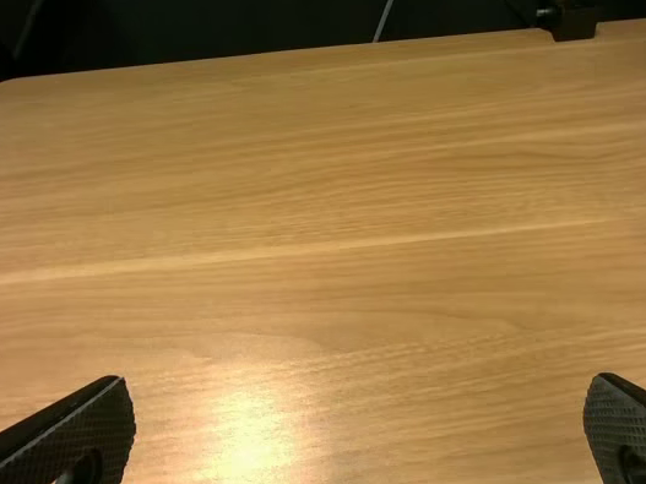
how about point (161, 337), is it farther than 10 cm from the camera yes
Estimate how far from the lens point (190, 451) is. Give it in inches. 8.8 in
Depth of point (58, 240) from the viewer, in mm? 352 mm
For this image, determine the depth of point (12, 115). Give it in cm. 51.9 cm
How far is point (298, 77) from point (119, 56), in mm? 283 mm
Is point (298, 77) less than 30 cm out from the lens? no
